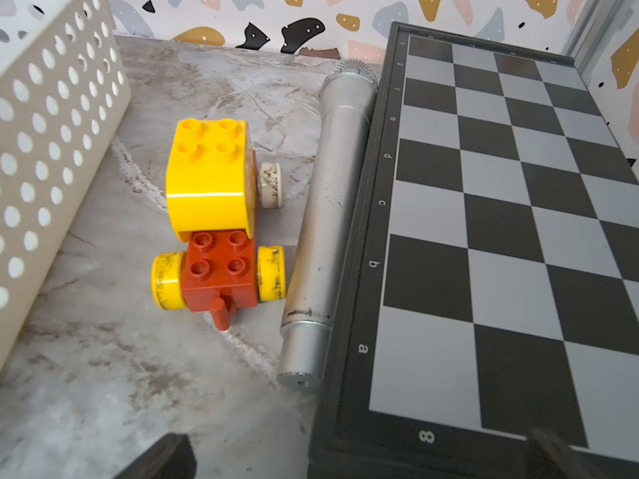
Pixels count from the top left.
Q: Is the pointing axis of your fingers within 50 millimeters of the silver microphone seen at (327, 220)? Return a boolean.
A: True
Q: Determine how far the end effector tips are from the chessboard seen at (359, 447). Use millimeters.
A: Approximately 24 millimeters
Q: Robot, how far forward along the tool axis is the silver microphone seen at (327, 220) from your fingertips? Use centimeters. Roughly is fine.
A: Approximately 11 centimeters
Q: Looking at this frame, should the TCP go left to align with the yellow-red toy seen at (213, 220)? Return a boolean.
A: True
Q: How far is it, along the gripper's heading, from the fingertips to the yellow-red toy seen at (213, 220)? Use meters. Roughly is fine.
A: Approximately 0.08 meters
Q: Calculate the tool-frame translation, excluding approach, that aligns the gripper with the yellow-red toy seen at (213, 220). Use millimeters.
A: Left by 66 millimeters; up by 30 millimeters
